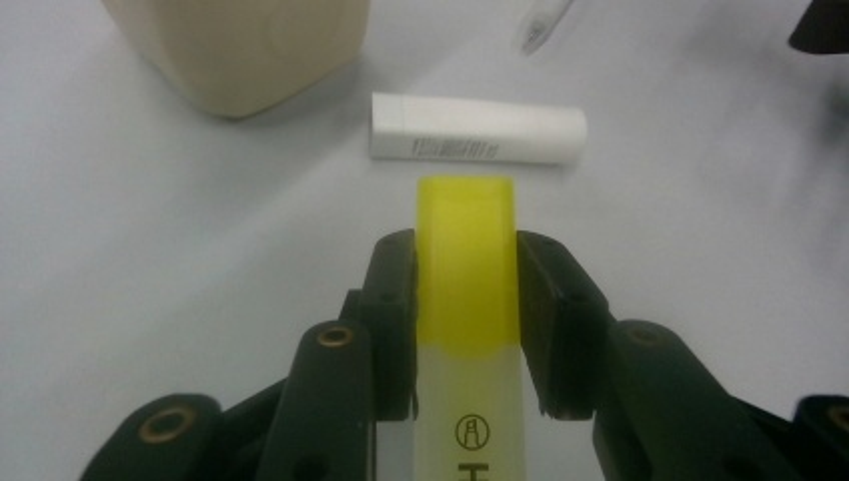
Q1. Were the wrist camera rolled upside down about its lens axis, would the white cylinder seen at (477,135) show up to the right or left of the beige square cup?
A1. left

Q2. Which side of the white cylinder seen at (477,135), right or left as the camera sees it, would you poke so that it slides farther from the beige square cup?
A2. left

